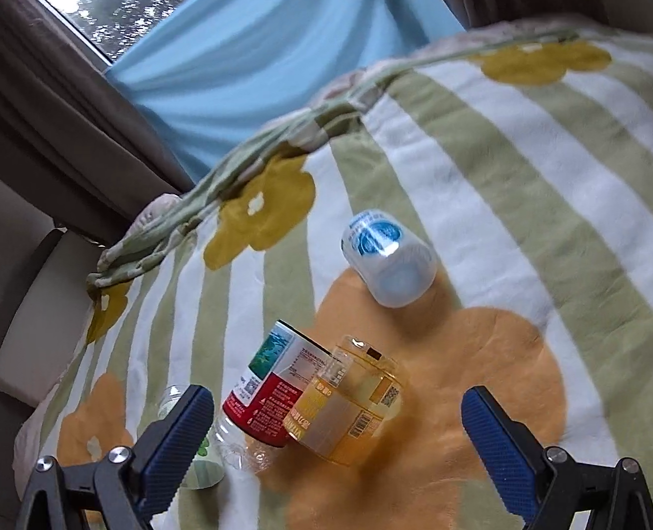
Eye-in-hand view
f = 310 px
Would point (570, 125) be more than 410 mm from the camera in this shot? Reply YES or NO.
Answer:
NO
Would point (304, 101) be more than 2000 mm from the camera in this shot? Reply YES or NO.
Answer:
NO
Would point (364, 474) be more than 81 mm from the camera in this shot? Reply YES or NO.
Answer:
YES
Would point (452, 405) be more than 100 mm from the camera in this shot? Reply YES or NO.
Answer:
YES
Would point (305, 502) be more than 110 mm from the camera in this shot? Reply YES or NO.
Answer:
YES
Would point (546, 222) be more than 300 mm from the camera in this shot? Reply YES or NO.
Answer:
NO
